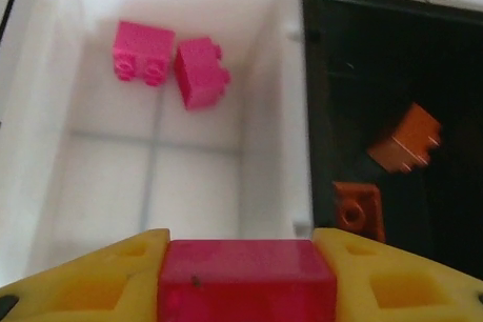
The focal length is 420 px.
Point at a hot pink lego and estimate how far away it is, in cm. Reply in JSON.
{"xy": [203, 81], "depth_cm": 23.0}
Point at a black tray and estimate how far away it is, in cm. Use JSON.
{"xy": [471, 213], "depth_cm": 22.8}
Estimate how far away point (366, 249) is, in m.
0.081
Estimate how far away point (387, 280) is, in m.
0.071
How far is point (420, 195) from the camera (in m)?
0.264
